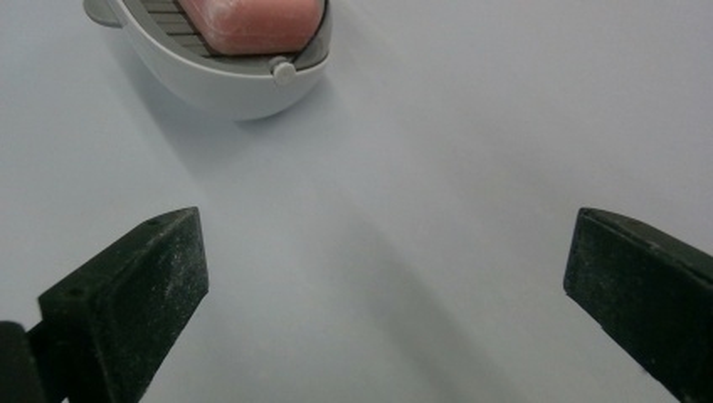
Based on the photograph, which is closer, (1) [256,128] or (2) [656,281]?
(2) [656,281]

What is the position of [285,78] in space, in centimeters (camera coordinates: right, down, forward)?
(-2.9, -5.0, 14.9)

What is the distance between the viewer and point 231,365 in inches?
5.87

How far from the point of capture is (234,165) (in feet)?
0.602

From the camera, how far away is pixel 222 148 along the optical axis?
0.188 metres

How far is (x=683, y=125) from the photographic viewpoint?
0.624 ft

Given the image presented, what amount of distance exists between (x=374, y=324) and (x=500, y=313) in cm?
5.4

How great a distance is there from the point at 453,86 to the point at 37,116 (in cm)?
22.7

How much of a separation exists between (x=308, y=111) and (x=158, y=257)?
0.450 feet

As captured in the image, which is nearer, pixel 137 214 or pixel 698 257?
pixel 698 257

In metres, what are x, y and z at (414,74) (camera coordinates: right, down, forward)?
(0.033, -0.071, 0.206)

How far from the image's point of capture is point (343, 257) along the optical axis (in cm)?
16.6

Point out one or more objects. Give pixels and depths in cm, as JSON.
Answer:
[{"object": "dish", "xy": [222, 79], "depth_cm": 13.7}, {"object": "soap", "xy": [253, 19], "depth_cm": 14.6}]

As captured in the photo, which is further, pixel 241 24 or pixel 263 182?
pixel 263 182

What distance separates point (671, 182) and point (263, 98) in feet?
0.652

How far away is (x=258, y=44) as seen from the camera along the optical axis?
0.154 meters

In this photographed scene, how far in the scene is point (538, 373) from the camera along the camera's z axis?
0.148m

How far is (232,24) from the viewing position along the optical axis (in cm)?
14.4
